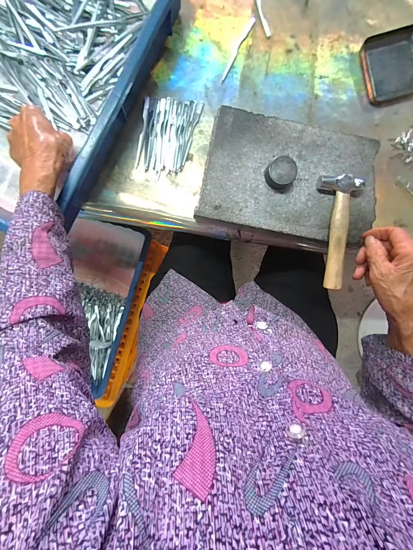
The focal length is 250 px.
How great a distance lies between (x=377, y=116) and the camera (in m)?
0.423

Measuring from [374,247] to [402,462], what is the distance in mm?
226

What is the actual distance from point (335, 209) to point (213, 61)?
30.3 cm

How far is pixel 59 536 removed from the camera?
13.6cm

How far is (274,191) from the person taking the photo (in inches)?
13.76

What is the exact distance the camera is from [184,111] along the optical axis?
1.282 ft

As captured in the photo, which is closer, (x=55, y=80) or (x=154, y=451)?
(x=154, y=451)

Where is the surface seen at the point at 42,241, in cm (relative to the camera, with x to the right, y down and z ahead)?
(-17.3, -3.5, 26.6)

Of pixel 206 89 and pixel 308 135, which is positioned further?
pixel 206 89

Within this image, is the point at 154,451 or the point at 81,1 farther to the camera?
the point at 81,1

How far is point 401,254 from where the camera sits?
0.291 m

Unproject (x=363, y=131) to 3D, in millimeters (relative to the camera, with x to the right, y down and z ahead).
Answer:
(259, -238, 416)

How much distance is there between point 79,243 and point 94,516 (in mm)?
628

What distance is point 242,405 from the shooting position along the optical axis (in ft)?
0.702

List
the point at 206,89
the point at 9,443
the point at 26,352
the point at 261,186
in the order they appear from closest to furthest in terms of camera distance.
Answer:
the point at 9,443
the point at 26,352
the point at 261,186
the point at 206,89

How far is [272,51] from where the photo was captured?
15.96 inches

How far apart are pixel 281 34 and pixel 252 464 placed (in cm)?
57.5

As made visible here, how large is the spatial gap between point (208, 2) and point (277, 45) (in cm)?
12.7

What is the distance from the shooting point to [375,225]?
43.8cm

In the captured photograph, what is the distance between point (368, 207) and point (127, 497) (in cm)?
41.4

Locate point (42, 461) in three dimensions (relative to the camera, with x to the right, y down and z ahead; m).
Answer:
(-0.105, 0.120, 0.162)

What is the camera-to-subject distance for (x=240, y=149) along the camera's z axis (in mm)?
345

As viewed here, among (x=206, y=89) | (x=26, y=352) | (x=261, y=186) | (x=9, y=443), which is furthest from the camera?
(x=206, y=89)
